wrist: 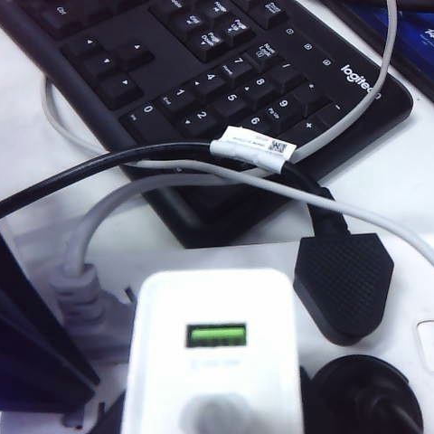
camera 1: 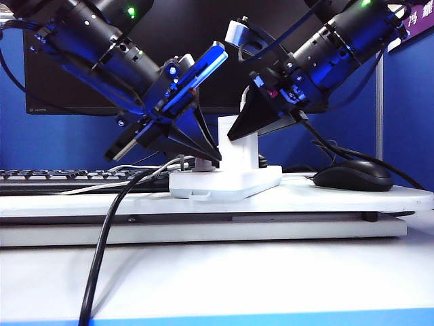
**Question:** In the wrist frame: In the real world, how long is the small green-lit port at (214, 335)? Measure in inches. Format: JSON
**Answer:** {"answer_in": 0.5}

